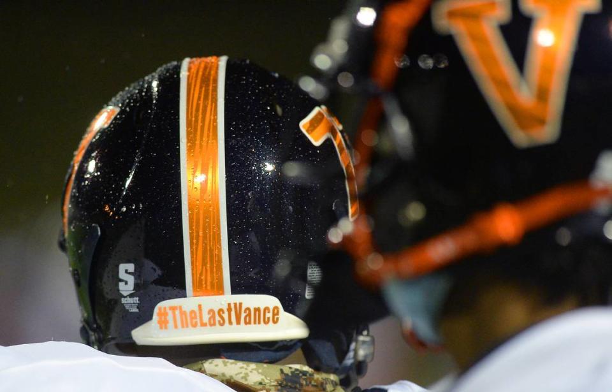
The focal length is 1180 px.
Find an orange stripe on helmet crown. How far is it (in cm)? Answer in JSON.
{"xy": [203, 177], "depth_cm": 98.7}
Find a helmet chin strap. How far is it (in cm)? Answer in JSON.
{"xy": [419, 306], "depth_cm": 74.5}
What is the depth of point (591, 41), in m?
0.719
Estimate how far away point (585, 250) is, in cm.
71.2
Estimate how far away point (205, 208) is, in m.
0.984
